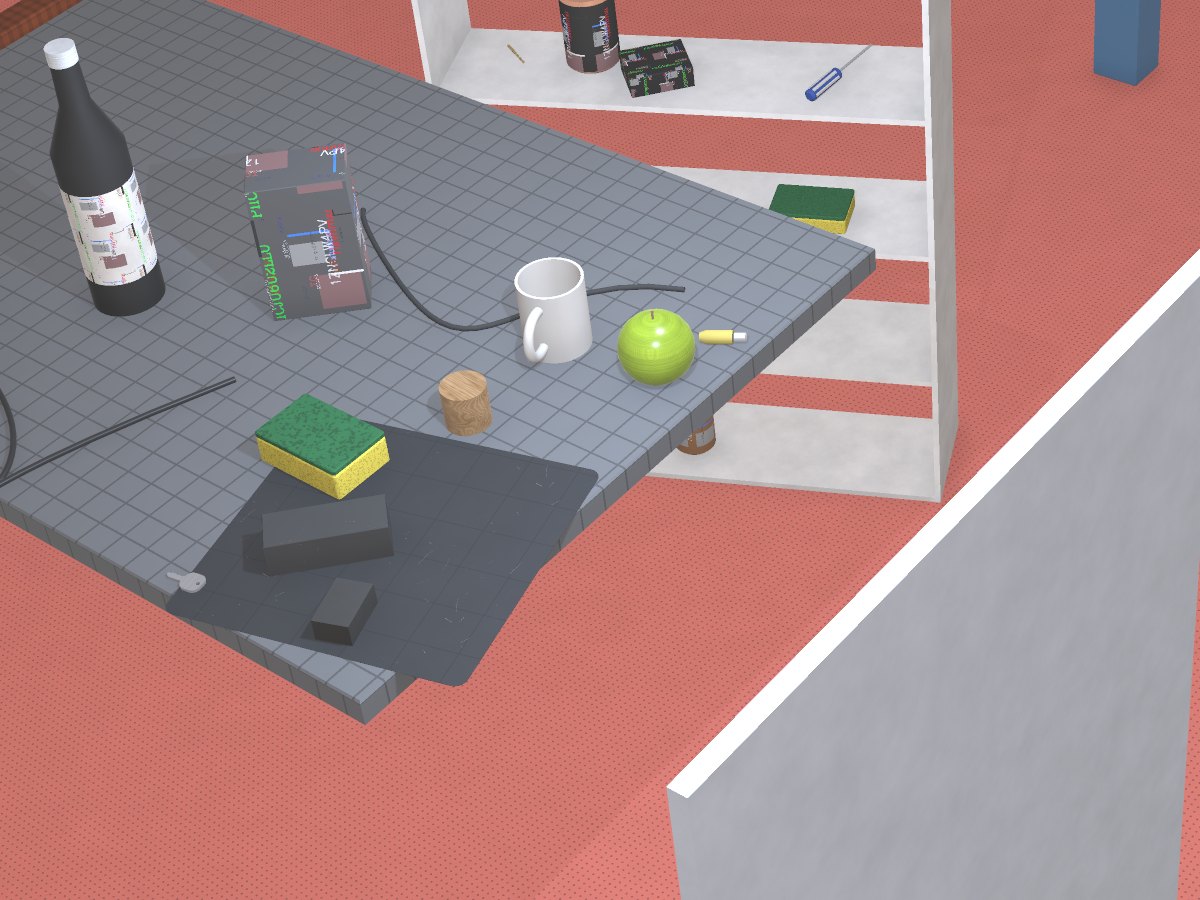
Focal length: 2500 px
<question>i need the depth for the mug seen at (553, 310)
Answer in a sentence.</question>
<answer>The mug seen at (553, 310) has a depth from the camera of 2.41m.</answer>
<question>is the cylinder seen at (465, 403) closer than 5.5m to the camera
Write 1 for yes and 0 for no.</question>
<answer>1</answer>
<question>The sponge seen at (322, 446) from the mug seen at (553, 310), distance? Answer in a sentence.</question>
<answer>The real-world distance between the sponge seen at (322, 446) and the mug seen at (553, 310) is approximately 0.26m.</answer>
<question>Camera distance of the sponge seen at (322, 446)? Answer in a sentence.</question>
<answer>Relative to the camera, the sponge seen at (322, 446) sits at a depth of 2.33m.</answer>
<question>Quick one: the spot at pixel (809, 627) nearer the lens than the plug seen at (722, 337)? Write 1 for yes and 0 for no.</question>
<answer>0</answer>
